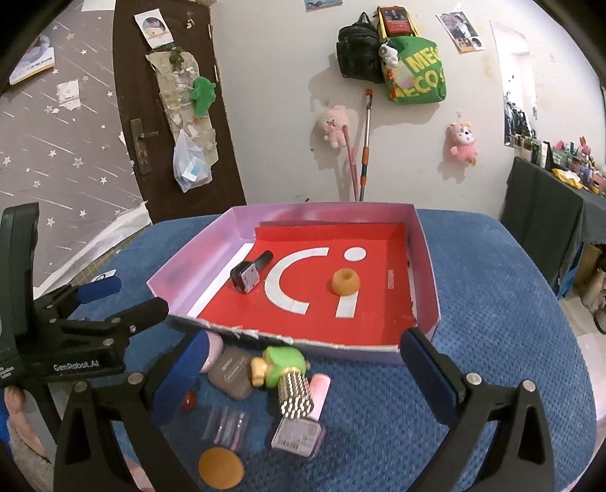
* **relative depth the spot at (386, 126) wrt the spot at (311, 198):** -42 centimetres
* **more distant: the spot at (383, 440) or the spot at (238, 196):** the spot at (238, 196)
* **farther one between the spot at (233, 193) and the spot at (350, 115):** the spot at (233, 193)
